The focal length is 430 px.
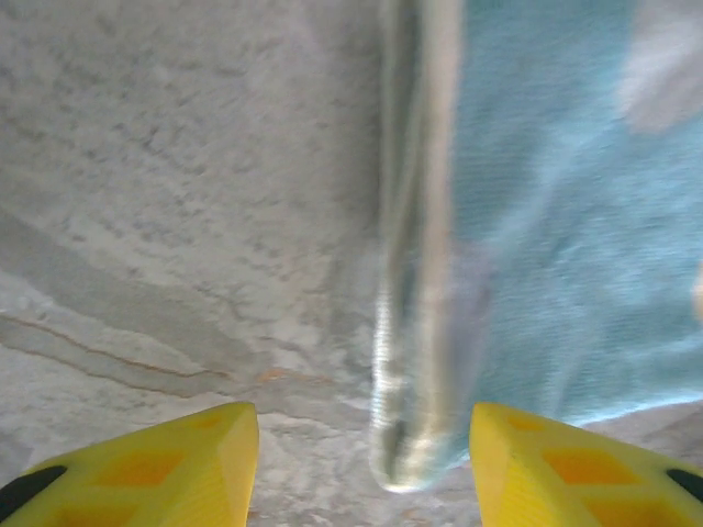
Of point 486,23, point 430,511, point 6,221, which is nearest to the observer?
point 6,221

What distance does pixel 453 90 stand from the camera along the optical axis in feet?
0.32

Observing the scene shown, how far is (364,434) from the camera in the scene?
0.13m

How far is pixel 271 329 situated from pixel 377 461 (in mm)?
56

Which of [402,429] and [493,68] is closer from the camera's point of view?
[493,68]

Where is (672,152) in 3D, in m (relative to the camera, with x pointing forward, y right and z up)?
(0.122, 0.090, 0.032)

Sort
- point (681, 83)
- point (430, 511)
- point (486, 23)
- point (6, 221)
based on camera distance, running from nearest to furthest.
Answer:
point (6, 221) → point (486, 23) → point (681, 83) → point (430, 511)

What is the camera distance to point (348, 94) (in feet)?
0.30

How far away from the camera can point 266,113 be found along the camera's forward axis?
0.09 meters

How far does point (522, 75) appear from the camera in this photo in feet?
0.34

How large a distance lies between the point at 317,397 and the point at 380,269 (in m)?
0.04

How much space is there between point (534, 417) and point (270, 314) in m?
0.06

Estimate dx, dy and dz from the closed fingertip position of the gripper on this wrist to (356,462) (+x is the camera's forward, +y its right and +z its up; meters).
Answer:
(0.035, -0.001, -0.024)

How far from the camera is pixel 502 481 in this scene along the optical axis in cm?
7.3

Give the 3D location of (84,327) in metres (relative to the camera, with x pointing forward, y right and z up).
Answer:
(0.087, -0.056, -0.013)

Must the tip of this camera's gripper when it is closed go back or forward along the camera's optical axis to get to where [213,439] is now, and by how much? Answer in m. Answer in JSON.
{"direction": "back", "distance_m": 0.020}

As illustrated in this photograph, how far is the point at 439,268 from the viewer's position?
10.9 centimetres

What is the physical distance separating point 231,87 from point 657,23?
0.361 feet

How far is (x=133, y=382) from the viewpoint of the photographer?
95 millimetres

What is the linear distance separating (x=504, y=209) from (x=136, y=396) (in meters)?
0.10

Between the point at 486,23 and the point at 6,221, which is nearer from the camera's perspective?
the point at 6,221

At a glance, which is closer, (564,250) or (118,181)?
(118,181)

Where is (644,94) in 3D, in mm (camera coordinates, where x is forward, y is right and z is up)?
(116, 78, 46)

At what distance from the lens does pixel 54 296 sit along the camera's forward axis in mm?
83

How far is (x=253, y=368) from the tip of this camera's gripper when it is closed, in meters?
0.03

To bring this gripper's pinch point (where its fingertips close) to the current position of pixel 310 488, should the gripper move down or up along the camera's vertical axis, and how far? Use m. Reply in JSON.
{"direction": "down", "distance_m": 0.030}

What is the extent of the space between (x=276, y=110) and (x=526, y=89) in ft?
0.20
